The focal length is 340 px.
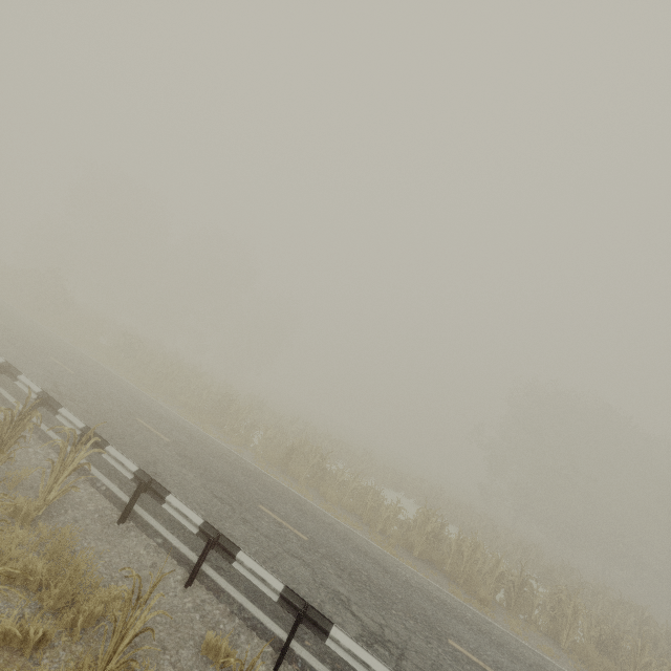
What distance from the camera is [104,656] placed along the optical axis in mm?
3844

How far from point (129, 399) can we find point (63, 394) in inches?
122

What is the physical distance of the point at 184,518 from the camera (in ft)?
22.0

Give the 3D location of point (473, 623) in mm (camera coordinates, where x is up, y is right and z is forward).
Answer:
(-8310, 3981, 9688)

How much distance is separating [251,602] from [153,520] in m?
2.68

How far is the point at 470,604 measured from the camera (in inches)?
457

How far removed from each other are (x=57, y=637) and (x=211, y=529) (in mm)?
2520

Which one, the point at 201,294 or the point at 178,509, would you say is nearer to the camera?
the point at 178,509

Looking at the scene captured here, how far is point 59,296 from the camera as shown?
25672 mm

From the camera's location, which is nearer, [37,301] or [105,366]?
[105,366]

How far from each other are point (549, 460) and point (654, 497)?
1036 centimetres

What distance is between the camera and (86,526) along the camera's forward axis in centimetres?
623

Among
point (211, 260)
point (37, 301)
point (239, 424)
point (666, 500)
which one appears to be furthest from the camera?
point (211, 260)

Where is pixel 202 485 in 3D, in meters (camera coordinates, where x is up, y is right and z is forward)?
(-4.31, -3.80, 9.62)

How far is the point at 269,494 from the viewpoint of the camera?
1158 centimetres

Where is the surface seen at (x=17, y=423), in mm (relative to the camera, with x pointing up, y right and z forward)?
(-1587, -5768, 6082)

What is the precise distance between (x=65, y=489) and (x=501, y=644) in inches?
454

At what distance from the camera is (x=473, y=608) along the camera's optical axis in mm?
11328

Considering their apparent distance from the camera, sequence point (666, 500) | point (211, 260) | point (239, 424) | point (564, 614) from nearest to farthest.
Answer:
point (564, 614) < point (239, 424) < point (666, 500) < point (211, 260)

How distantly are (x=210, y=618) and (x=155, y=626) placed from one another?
92cm

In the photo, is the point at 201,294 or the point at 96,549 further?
the point at 201,294
